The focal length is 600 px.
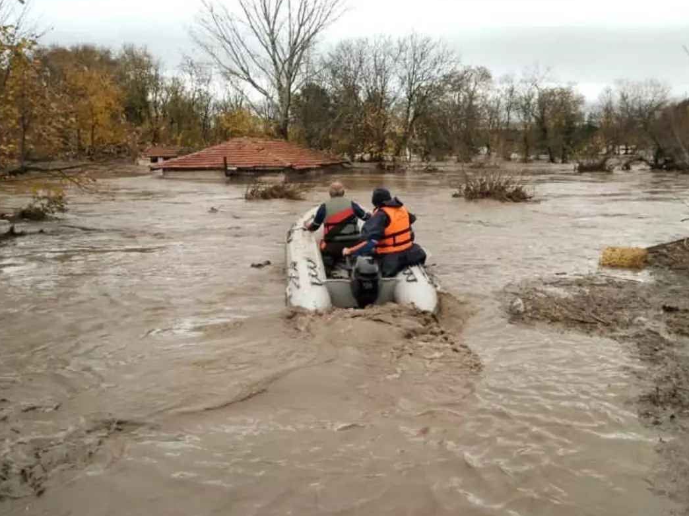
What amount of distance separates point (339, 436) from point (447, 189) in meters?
20.9

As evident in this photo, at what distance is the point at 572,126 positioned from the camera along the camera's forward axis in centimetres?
4982

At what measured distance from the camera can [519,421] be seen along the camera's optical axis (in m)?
4.21

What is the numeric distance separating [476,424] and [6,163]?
34.1 feet

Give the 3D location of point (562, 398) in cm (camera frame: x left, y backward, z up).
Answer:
(-167, -457, -108)

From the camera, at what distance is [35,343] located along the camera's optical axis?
5794 millimetres

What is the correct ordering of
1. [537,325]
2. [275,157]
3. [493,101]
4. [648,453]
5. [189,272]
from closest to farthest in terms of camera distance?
[648,453], [537,325], [189,272], [275,157], [493,101]

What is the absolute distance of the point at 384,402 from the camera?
174 inches

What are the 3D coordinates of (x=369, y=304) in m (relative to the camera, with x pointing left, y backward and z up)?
(-0.26, -6.31, -0.49)

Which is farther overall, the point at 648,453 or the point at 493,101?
the point at 493,101

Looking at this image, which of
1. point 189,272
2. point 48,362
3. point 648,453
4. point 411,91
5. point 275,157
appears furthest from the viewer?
point 411,91

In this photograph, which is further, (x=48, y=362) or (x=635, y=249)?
(x=635, y=249)

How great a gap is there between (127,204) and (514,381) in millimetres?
15975

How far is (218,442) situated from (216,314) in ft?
9.76

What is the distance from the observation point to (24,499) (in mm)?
3256

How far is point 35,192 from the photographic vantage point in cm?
1144

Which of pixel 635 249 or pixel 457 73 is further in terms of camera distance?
pixel 457 73

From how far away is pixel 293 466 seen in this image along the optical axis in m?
3.61

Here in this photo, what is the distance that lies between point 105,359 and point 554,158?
5319 cm

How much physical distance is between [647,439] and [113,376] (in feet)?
13.2

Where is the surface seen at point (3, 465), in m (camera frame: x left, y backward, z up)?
(2.03, -3.59, -1.24)

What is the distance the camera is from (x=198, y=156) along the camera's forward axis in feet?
95.1

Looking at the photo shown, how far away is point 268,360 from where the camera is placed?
5.22 metres
